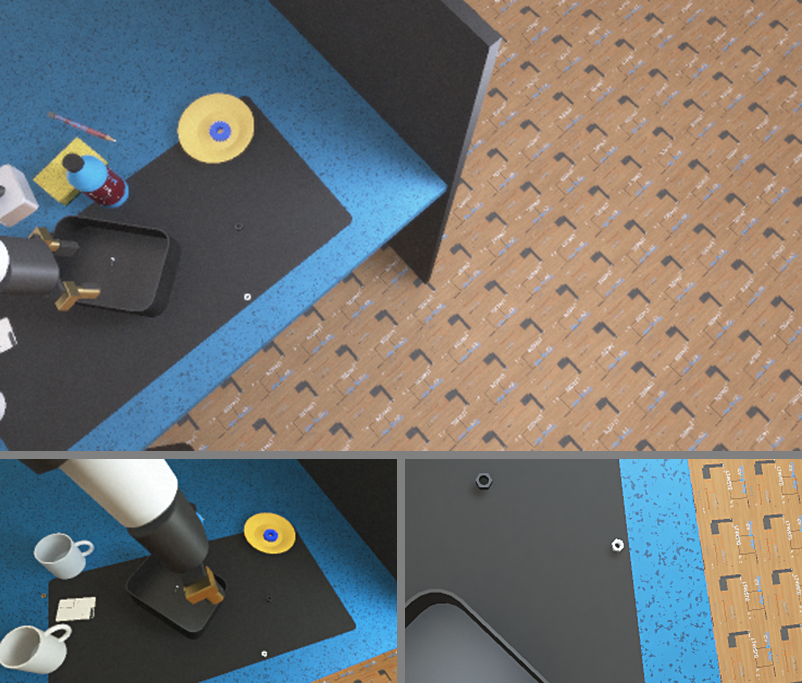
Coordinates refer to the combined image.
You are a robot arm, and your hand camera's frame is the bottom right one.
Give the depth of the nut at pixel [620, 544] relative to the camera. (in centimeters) 46.5 centimeters
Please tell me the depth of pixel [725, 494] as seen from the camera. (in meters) 1.576 meters
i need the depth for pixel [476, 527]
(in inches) 17.4 inches
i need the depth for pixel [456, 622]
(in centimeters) 42.0 centimeters
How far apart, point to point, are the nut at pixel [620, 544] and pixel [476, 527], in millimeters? 131 millimeters
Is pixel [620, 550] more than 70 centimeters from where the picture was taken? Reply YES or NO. NO
